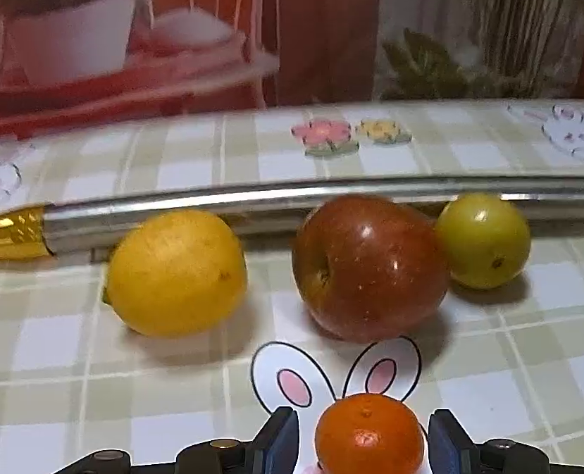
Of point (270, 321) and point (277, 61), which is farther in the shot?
point (277, 61)

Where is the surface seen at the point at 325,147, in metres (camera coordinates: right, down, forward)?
(0.022, -0.061, 0.354)

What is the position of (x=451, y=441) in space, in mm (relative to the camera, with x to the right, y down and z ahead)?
(35, 45, 106)

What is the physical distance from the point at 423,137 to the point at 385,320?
19.9 cm

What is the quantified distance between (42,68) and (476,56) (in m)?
0.507

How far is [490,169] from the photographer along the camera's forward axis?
33.2 centimetres

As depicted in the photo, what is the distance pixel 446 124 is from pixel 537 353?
213mm

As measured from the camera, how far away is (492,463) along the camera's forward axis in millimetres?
93

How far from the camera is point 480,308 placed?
24.2cm

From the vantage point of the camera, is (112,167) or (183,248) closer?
(183,248)

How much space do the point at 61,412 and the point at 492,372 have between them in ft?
0.628

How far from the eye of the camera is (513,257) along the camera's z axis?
9.06 inches

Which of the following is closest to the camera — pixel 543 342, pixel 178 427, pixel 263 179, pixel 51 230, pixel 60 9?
pixel 178 427

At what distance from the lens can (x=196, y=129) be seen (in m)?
0.382

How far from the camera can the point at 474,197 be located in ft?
0.780

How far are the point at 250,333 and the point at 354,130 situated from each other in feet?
0.631

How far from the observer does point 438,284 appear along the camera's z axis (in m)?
0.209

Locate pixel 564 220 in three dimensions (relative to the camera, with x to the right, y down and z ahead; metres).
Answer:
(0.159, -0.013, 0.280)

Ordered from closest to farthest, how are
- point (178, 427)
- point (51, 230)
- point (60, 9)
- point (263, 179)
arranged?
point (178, 427)
point (51, 230)
point (263, 179)
point (60, 9)

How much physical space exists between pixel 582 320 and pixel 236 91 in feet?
1.503

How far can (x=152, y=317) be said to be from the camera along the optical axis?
20.9cm

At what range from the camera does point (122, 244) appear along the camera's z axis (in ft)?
0.705

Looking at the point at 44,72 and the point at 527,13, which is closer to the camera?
the point at 44,72
